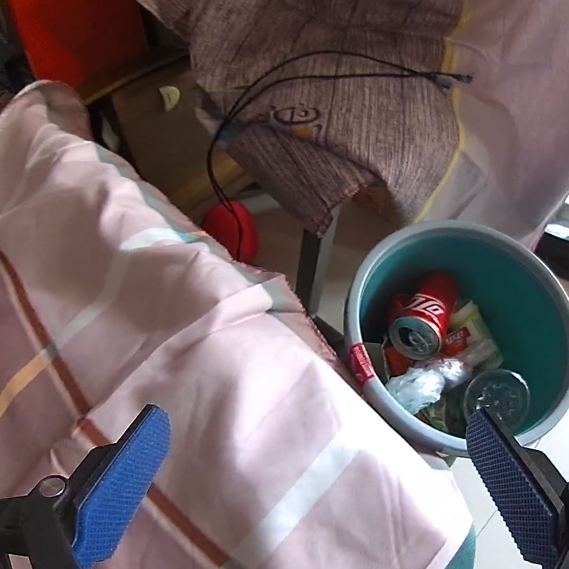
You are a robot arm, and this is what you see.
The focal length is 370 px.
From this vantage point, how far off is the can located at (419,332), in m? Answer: It's about 0.359 m away.
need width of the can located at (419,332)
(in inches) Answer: roughly 1.9 in
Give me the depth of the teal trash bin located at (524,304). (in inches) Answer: The camera is 14.7 in from the teal trash bin located at (524,304).
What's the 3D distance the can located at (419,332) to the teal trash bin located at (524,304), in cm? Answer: They're about 13.5 cm apart.
